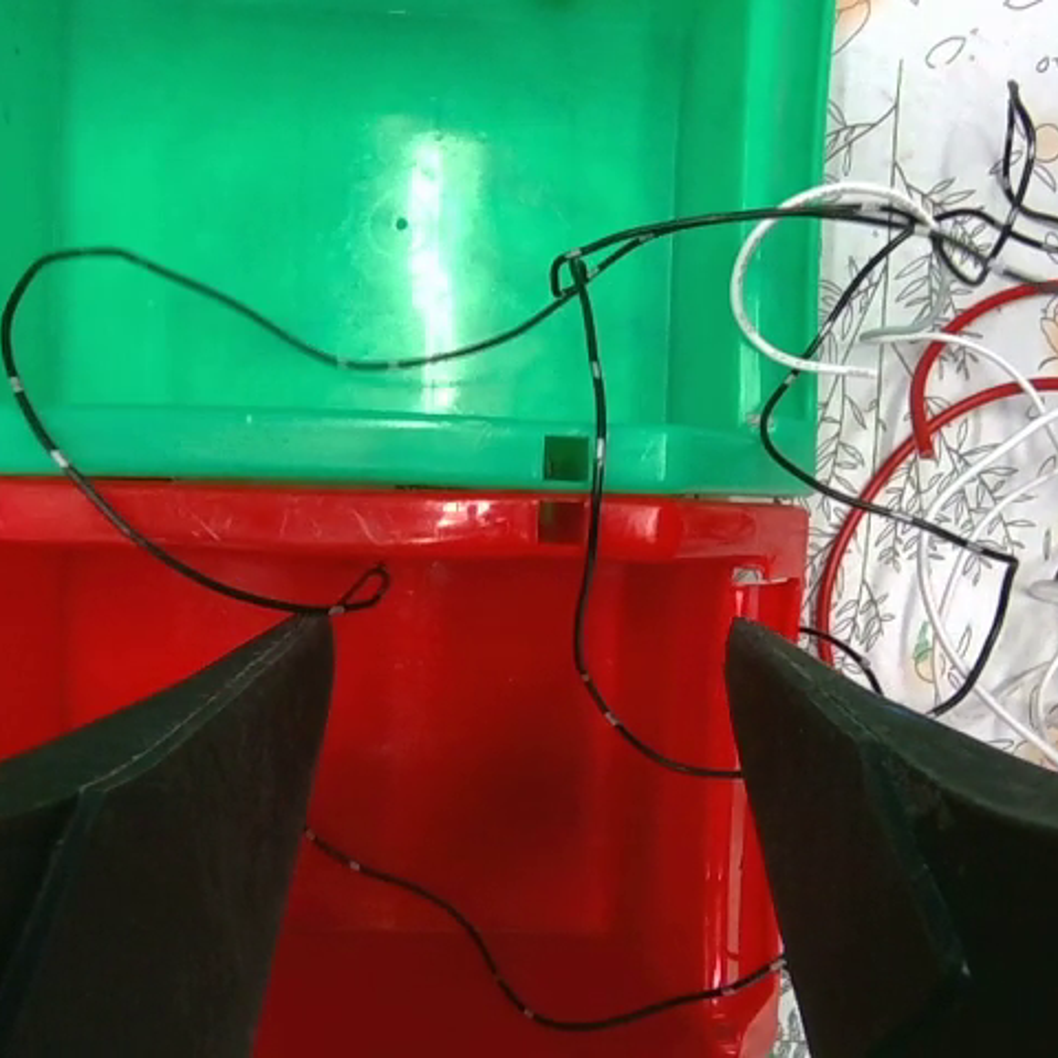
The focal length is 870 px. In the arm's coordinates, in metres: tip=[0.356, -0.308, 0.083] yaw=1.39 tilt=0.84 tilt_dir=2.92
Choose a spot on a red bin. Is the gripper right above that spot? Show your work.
Red bin: pixel (7, 622)
Going straight down, the gripper lands at: (518, 603)
Gap right in the image ≈ -0.106 m
Gap up in the image ≈ -0.001 m
Image right, in the arm's axes = (cos(yaw), sin(yaw)) = (cos(1.39), sin(1.39)) = (0.180, 0.984)
Image up, in the arm's axes = (-sin(yaw), cos(yaw)) = (-0.984, 0.180)
Move = gap right × image right + gap up × image up = -0.106 × (0.180, 0.984) + (-0.001) × (-0.984, 0.180) = (-0.018, -0.104) m
Goal = tip + move = (0.356, -0.308) + (-0.018, -0.104) = (0.338, -0.412) m
Distance to move = √((-0.018)² + (-0.104)²) = 0.106 m
Lined up (within 0.02 m)? 0.106 ≥ 0.02, so no
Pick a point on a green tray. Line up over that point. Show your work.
Green tray: pixel (373, 170)
Going straight down, the gripper lands at: (518, 603)
Gap right in the image ≈ -0.034 m
Gap up in the image ≈ 0.101 m
Image right, in the arm's axes = (cos(yaw), sin(yaw)) = (cos(1.39), sin(1.39)) = (0.180, 0.984)
Image up, in the arm's axes = (-sin(yaw), cos(yaw)) = (-0.984, 0.180)
Move = gap right × image right + gap up × image up = -0.034 × (0.180, 0.984) + 0.101 × (-0.984, 0.180) = (-0.106, -0.015) m
Goal = tip + move = (0.356, -0.308) + (-0.106, -0.015) = (0.250, -0.323) m
Distance to move = √((-0.106)² + (-0.015)²) = 0.107 m
Lined up before the move (within 0.02 m)? 0.107 ≥ 0.02, so no
